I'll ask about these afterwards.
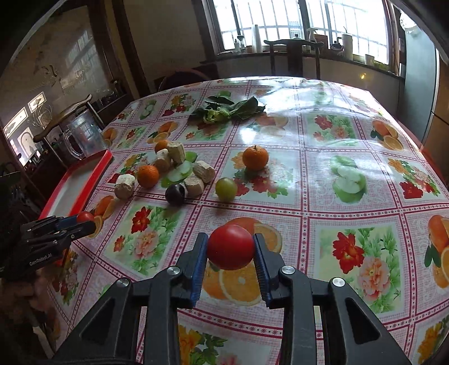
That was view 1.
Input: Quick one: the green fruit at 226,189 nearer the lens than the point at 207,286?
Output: no
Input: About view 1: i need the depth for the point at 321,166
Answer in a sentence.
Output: The camera sees the point at 321,166 at a depth of 21.5 cm.
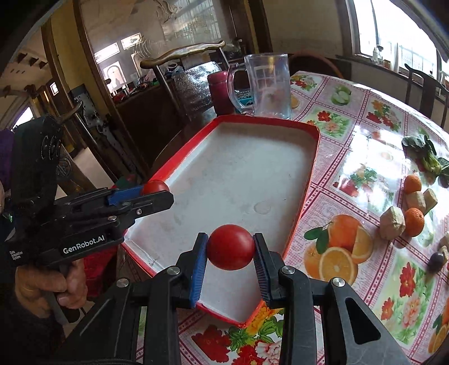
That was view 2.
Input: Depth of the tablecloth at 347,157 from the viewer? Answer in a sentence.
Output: The tablecloth at 347,157 lies at roughly 23.4 cm from the camera.
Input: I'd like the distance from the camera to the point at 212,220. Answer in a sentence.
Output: The point at 212,220 is at a depth of 21.0 cm.
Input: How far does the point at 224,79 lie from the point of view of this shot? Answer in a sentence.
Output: The z-distance from the camera to the point at 224,79 is 40.9 cm.
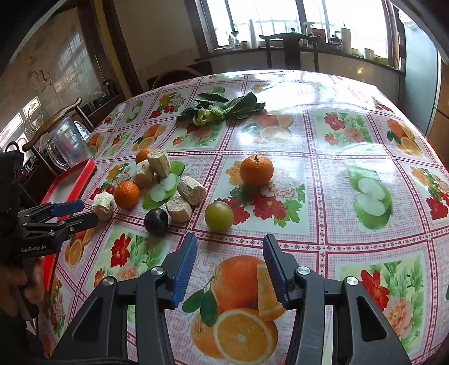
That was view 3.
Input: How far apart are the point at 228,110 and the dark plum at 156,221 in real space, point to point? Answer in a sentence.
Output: The straight-line distance between the point at 228,110 and the dark plum at 156,221 is 23.7 cm.
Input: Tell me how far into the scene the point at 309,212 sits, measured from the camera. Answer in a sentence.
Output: The point at 309,212 is at a depth of 15.1 cm.
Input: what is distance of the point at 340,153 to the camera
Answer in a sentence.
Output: The point at 340,153 has a depth from the camera of 18.9 cm.
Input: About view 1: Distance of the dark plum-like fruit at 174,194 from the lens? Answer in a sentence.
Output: The depth at the dark plum-like fruit at 174,194 is 20.9 cm.
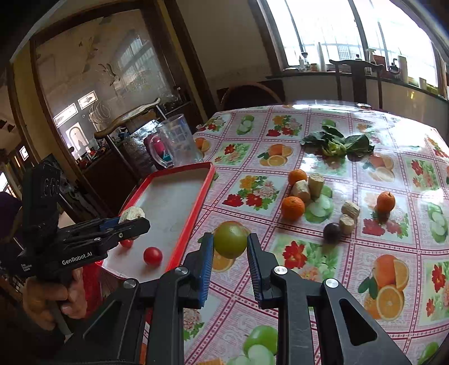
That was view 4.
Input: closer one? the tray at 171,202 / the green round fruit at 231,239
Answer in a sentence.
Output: Between the tray at 171,202 and the green round fruit at 231,239, the one more in the foreground is the green round fruit.
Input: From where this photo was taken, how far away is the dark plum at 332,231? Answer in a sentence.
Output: The distance between the lens and the dark plum at 332,231 is 19.5 cm.
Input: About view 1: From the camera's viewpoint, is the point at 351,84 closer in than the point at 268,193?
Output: no
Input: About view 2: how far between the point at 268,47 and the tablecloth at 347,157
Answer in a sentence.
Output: A string stretched from the point at 268,47 to the tablecloth at 347,157 would measure 170.1 cm.
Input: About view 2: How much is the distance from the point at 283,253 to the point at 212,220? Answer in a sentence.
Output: Between the point at 283,253 and the point at 212,220, the distance is 9.5 cm.
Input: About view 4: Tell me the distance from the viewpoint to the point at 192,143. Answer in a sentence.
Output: The camera's distance to the point at 192,143 comes out to 42.9 cm.
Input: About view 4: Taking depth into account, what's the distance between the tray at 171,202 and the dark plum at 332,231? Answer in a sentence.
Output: In the real scene, the tray at 171,202 and the dark plum at 332,231 are separated by 32.4 cm, point to point.
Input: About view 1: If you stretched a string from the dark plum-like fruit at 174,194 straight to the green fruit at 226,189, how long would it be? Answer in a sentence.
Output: The dark plum-like fruit at 174,194 and the green fruit at 226,189 are 6.6 cm apart.
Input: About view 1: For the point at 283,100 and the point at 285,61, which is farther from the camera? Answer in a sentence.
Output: Of the two, the point at 283,100 and the point at 285,61, the farther is the point at 285,61.
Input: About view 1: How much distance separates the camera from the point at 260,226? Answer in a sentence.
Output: Measured from the camera, the point at 260,226 is 17.7 cm away.
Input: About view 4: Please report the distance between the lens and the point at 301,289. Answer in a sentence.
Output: The z-distance from the camera to the point at 301,289 is 6.0 cm.
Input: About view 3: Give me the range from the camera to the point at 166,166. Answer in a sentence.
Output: Along the camera's viewing axis, the point at 166,166 is 22.1 cm out.
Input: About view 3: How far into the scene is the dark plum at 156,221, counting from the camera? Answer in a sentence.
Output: The dark plum at 156,221 appears at a camera distance of 15.6 cm.
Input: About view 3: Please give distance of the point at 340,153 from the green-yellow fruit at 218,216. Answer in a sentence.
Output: From the point at 340,153 to the green-yellow fruit at 218,216 it is 17.6 cm.
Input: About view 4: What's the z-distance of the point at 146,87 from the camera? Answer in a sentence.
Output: Seen from the camera, the point at 146,87 lies at a depth of 127.5 cm.
